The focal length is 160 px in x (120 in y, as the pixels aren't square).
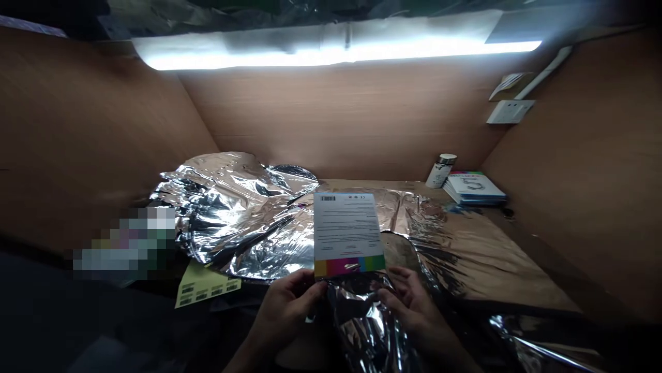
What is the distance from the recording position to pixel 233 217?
525 millimetres

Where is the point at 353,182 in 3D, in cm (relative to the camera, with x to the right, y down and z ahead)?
(9.2, -1.6, 78.1)

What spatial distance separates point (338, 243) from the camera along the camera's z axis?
30.6 centimetres

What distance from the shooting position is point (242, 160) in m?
0.698

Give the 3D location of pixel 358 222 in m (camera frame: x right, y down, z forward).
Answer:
(0.048, 0.100, 0.332)

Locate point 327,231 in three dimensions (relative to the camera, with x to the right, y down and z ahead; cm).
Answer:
(-1.4, 11.6, 30.9)

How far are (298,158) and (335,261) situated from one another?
0.623 meters

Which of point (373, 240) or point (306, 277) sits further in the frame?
point (373, 240)

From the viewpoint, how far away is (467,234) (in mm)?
489

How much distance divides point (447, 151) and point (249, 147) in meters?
0.868

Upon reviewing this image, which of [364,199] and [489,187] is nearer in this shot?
[364,199]

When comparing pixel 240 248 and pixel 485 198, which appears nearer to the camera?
pixel 240 248

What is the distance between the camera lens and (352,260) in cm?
29.9

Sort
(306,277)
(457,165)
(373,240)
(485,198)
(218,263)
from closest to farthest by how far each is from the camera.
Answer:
(306,277), (373,240), (218,263), (485,198), (457,165)

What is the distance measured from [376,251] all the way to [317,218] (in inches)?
5.64

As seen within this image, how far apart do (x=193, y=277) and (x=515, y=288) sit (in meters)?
0.737

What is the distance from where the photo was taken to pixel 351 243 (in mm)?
308

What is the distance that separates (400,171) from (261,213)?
642 millimetres

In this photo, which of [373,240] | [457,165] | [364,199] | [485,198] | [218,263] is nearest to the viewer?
[373,240]

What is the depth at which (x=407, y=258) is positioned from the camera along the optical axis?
0.427 metres

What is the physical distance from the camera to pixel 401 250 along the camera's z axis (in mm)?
448

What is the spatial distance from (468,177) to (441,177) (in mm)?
97

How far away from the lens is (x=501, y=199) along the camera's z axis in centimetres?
58.4
